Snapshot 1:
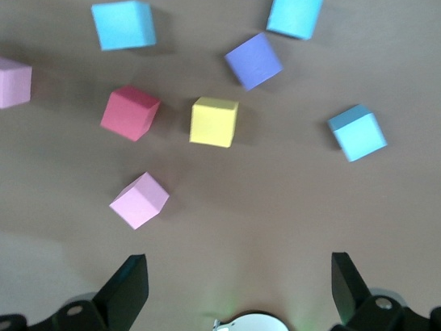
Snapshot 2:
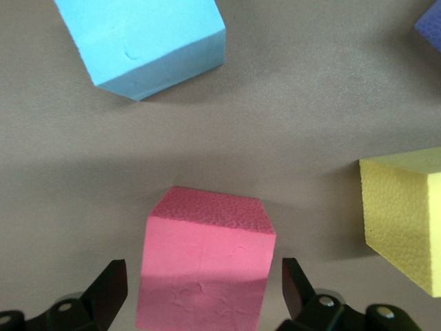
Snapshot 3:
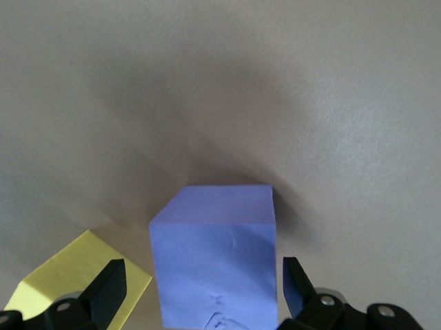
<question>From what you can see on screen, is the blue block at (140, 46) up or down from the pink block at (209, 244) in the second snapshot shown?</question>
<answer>up</answer>
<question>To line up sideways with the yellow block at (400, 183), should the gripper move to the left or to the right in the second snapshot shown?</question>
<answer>right</answer>
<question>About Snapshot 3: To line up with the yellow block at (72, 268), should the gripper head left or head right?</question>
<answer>left</answer>
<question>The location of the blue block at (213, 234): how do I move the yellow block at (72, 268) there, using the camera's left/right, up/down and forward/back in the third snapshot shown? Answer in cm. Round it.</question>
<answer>right: 9, then up: 3, then back: 5</answer>
